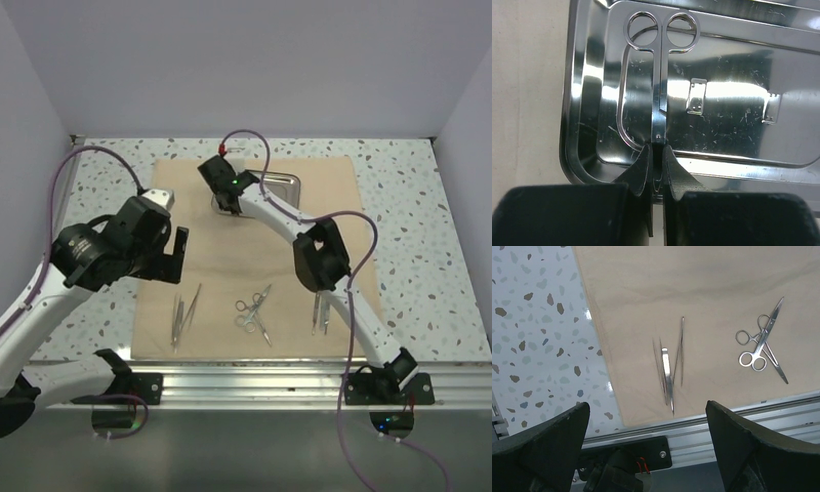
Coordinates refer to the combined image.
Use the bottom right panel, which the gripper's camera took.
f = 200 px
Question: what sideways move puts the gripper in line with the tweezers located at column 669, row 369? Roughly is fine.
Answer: Should be 28 mm right.

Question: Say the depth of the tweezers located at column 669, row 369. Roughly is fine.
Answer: It's about 378 mm away.

